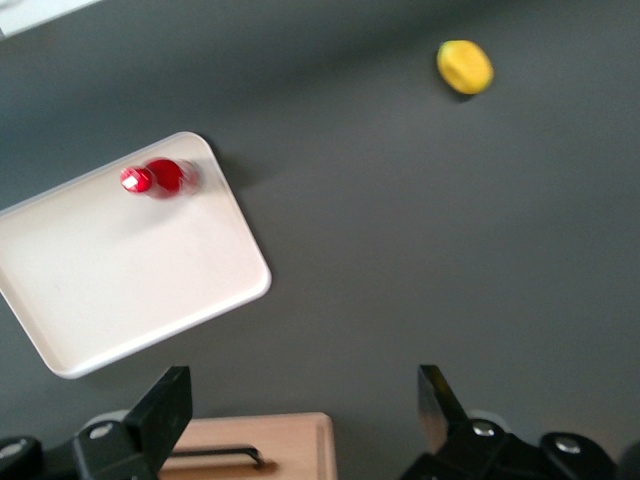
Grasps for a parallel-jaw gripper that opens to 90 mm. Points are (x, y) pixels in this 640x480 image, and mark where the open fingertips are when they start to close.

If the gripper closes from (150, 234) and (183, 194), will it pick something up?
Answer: No

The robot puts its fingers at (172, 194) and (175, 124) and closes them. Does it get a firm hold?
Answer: No

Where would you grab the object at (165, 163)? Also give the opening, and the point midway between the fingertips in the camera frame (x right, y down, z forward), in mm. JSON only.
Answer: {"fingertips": [[138, 156], [162, 202]], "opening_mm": 56, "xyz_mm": [-195, -69, 431]}

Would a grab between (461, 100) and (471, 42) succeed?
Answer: Yes

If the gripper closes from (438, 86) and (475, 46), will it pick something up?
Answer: Yes

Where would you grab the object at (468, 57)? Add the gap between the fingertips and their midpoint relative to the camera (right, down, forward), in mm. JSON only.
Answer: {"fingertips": [[443, 43], [471, 98]], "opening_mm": 90, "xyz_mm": [197, -249, 564]}

